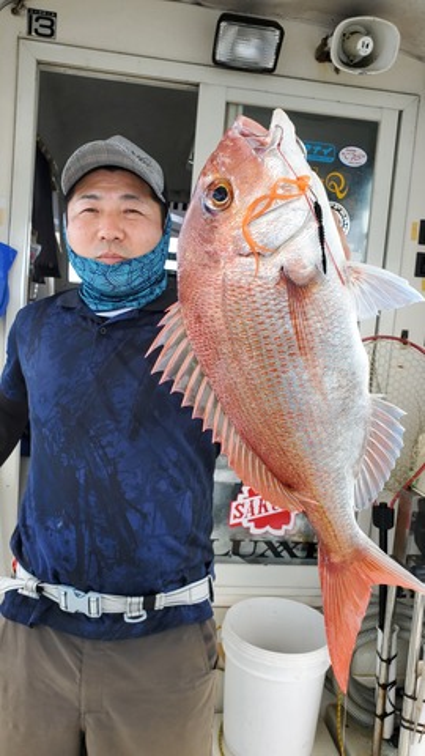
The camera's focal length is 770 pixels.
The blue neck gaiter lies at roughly 1.45 m from the camera.
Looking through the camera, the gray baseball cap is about 1.45 m away.
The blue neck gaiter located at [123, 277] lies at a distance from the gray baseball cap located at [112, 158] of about 0.23 m.
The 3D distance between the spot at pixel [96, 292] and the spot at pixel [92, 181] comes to 0.21 m.
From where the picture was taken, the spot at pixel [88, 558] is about 1.42 m away.
